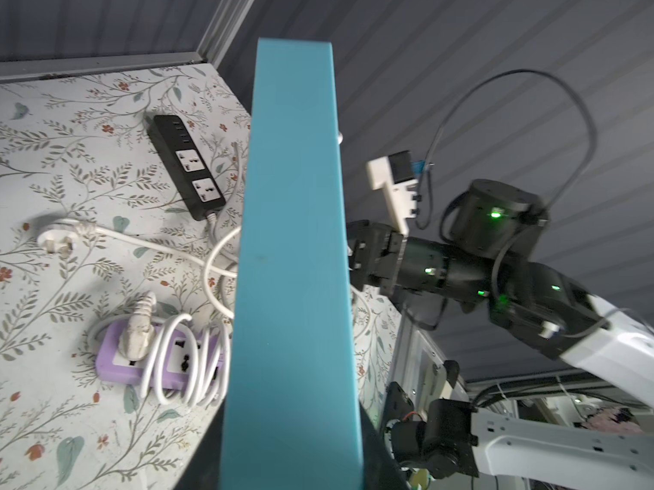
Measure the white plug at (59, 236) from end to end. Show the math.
Physical size: about 3.4 cm
Endpoints: (48, 252), (69, 224)
Size in pixels = sqrt((69 - 48)^2 + (252 - 224)^2) = 35 px
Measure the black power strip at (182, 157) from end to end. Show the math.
Physical size: about 16.2 cm
Endpoints: (159, 114), (211, 212)
Size in pixels = sqrt((211 - 159)^2 + (212 - 114)^2) = 111 px
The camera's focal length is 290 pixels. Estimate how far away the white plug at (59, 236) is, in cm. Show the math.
Depth = focal length * physical size / size in pixels = 290 * 3.4 / 35 = 28.2 cm
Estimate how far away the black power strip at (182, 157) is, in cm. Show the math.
Depth = focal length * physical size / size in pixels = 290 * 16.2 / 111 = 42.3 cm
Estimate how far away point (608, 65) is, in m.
0.404
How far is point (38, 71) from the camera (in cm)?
37.9
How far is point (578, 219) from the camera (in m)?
0.496
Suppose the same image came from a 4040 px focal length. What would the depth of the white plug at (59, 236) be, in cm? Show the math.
Depth = focal length * physical size / size in pixels = 4040 * 3.4 / 35 = 392.5 cm
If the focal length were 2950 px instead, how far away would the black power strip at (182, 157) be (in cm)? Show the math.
Depth = focal length * physical size / size in pixels = 2950 * 16.2 / 111 = 430.5 cm
